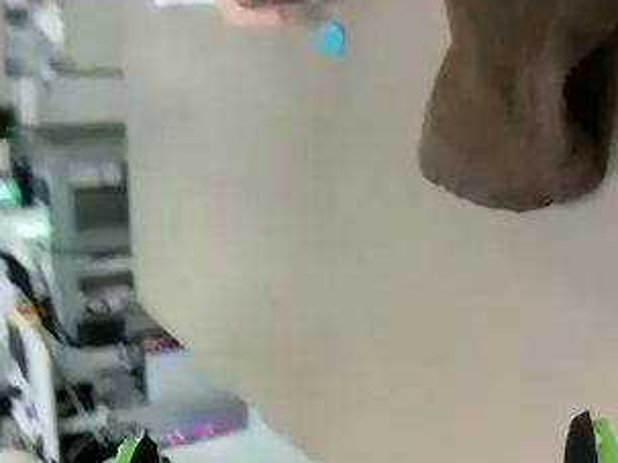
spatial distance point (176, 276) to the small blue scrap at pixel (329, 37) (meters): 0.39
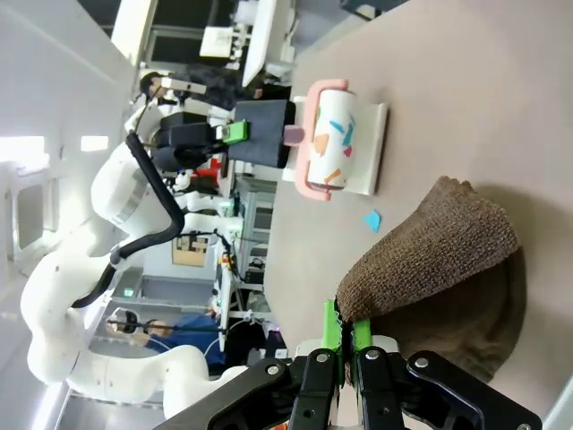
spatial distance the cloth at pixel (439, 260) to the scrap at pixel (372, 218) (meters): 0.24
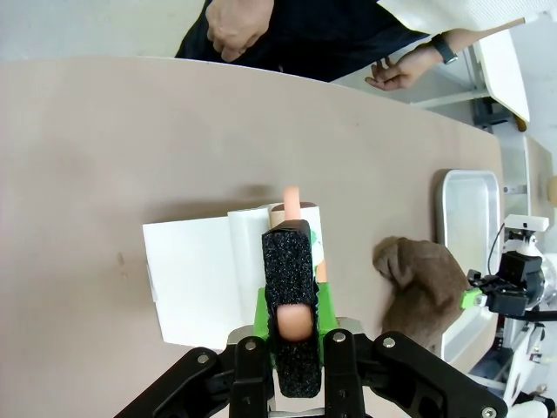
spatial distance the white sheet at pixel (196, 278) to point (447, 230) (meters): 0.46
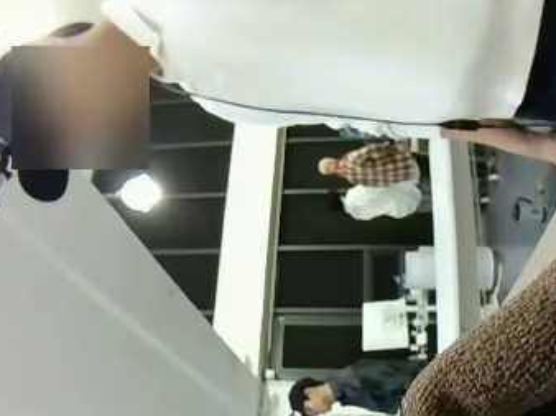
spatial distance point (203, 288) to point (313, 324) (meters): 1.29
